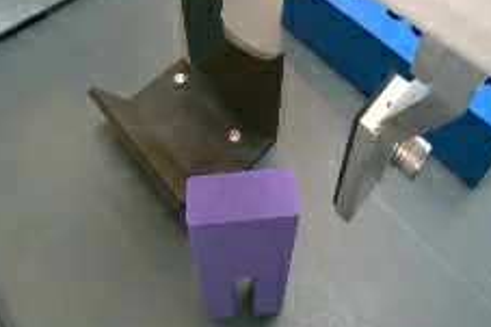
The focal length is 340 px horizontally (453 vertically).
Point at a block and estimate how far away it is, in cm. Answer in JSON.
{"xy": [241, 224], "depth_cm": 15.5}
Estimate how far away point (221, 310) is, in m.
0.223
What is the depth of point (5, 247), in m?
0.253
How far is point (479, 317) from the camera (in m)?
0.236
